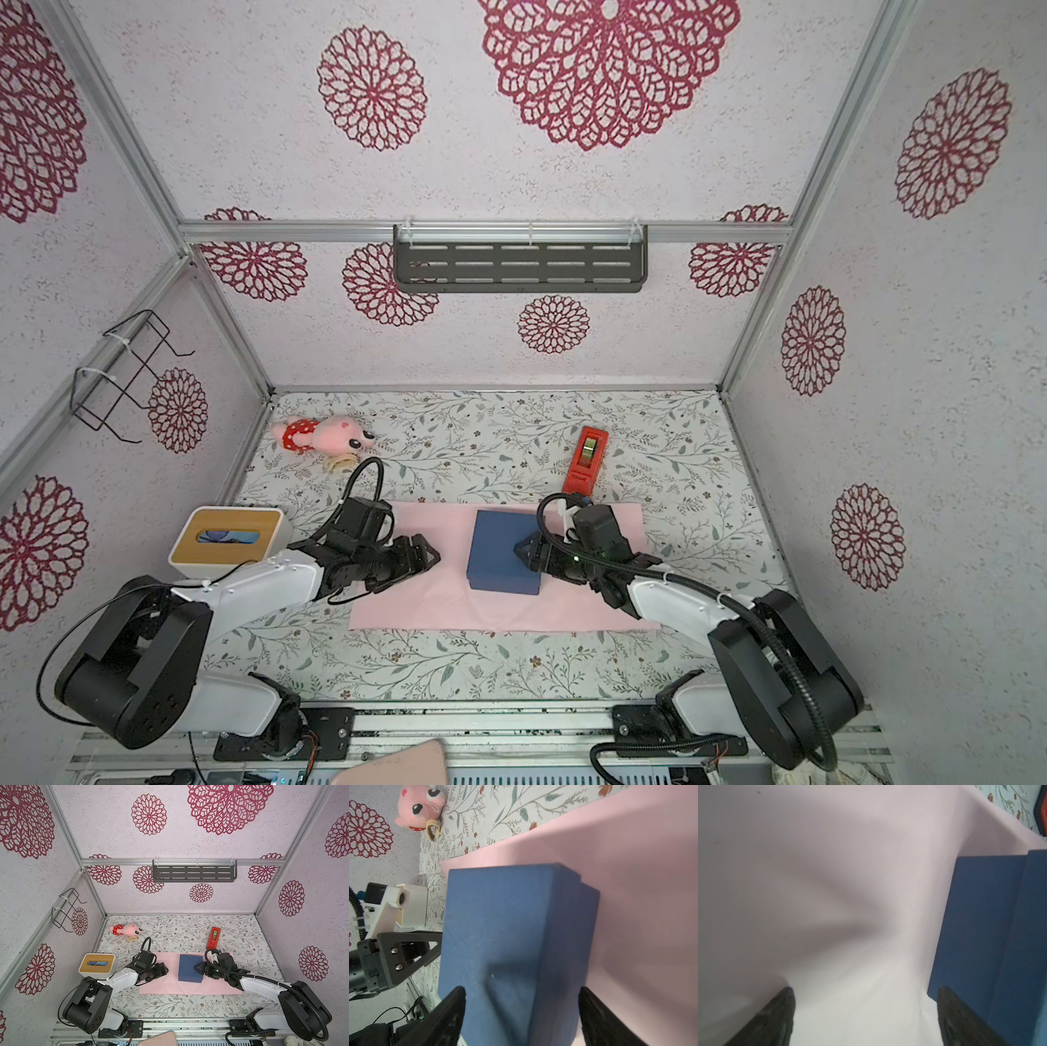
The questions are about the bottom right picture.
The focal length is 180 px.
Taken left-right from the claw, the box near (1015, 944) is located 10.3 cm right.
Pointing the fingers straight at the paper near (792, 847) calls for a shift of 3.6 cm left and 6.7 cm up.
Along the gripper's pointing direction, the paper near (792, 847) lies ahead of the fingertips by 2.8 cm.
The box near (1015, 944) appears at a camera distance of 12.2 cm.
